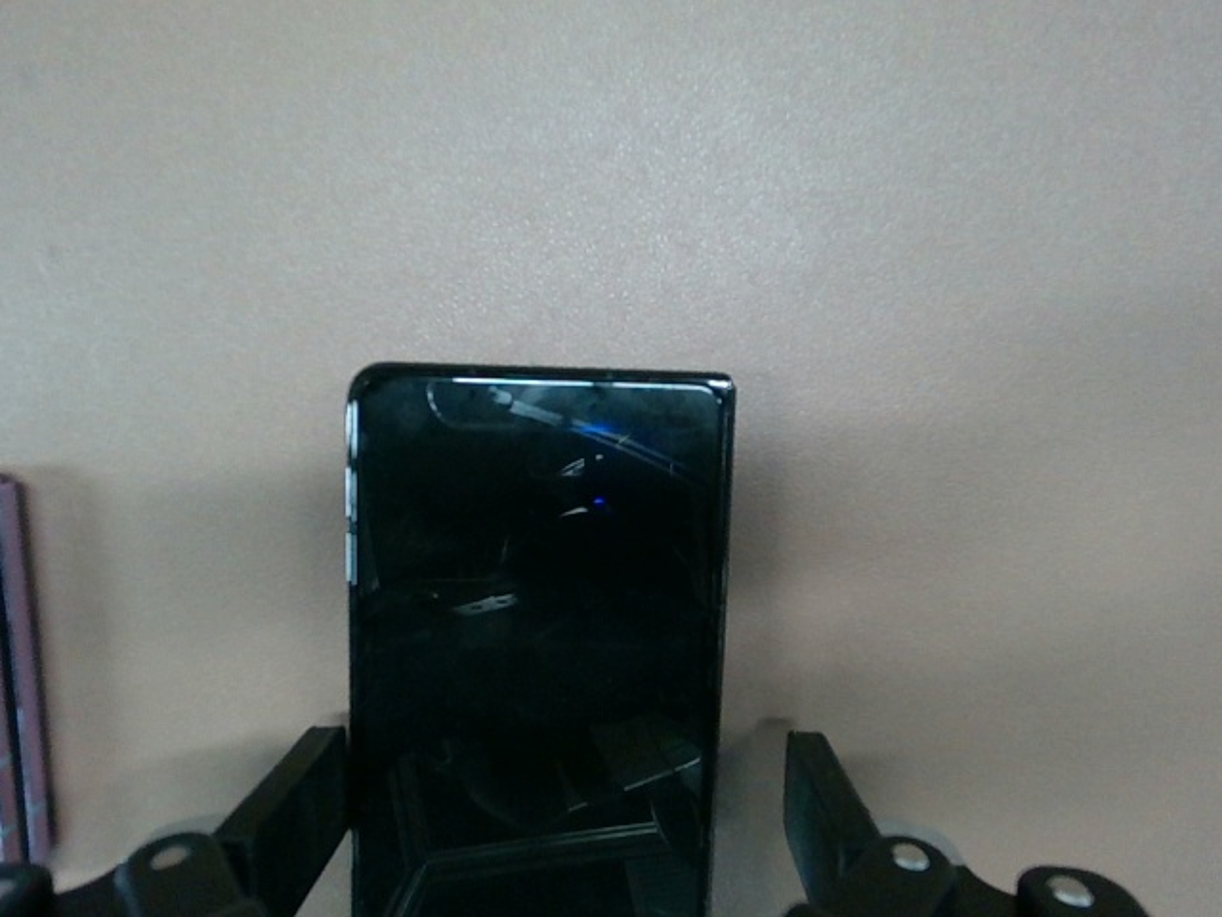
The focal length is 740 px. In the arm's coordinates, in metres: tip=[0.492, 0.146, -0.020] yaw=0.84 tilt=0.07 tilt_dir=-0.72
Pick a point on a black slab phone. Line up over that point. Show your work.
Black slab phone: pixel (541, 511)
Where the gripper would land: (570, 746)
Gap right in the image ≈ -0.002 m
Gap up in the image ≈ 0.058 m
Image right, in the arm's axes = (cos(yaw), sin(yaw)) = (cos(0.84), sin(0.84)) = (0.667, 0.745)
Image up, in the arm's axes = (-sin(yaw), cos(yaw)) = (-0.745, 0.667)
Move = gap right × image right + gap up × image up = -0.002 × (0.667, 0.745) + 0.058 × (-0.745, 0.667) = (-0.045, 0.037) m
New position = tip + move = (0.492, 0.146) + (-0.045, 0.037) = (0.447, 0.183) m
Length of the move = √((-0.045)² + 0.037²) = 0.058 m
Lined up before the move (within 0.02 m)? 0.058 ≥ 0.02, so no
